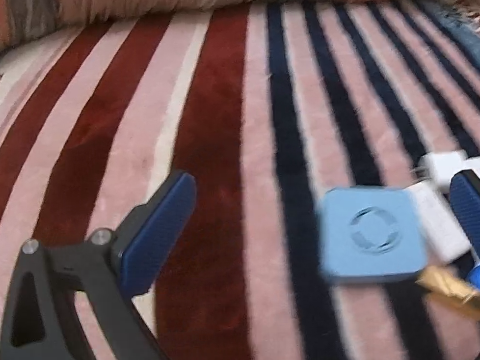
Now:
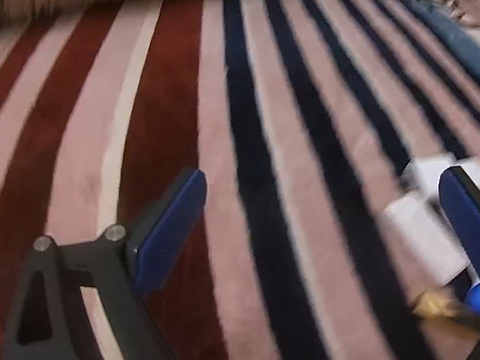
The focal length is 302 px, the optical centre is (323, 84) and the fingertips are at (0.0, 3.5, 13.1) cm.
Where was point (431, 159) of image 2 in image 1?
[445, 153]
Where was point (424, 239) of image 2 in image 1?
[433, 220]
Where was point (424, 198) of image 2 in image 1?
[435, 185]
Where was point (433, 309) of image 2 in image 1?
[437, 285]
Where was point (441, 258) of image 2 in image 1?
[447, 238]
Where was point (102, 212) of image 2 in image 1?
[152, 184]
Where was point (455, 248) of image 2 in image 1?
[460, 230]
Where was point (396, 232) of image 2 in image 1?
[408, 212]
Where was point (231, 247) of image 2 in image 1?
[264, 216]
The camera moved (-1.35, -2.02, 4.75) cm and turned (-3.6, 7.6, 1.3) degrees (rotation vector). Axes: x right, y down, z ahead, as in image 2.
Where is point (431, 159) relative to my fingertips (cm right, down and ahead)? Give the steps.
In image 1: (445, 153)
Lens distortion: too large to triangulate
Depth ~ 29.4 cm
Right of the camera ~ 11.2 cm
Down from the camera ~ 7.8 cm
From the fingertips = (right, down, depth) - fingertips = (11.2, 7.8, 29.4) - (0.0, 3.5, 13.1) = (11.2, 4.3, 16.3) cm
Between the fingers? no
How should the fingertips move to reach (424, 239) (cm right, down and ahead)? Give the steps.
In image 1: (433, 220)
Lens distortion: too large to triangulate
Depth ~ 20.8 cm
Right of the camera ~ 8.1 cm
Down from the camera ~ 12.4 cm
From the fingertips = (right, down, depth) - fingertips = (8.1, 12.4, 20.8) - (0.0, 3.5, 13.1) = (8.1, 8.9, 7.7) cm
Between the fingers? no
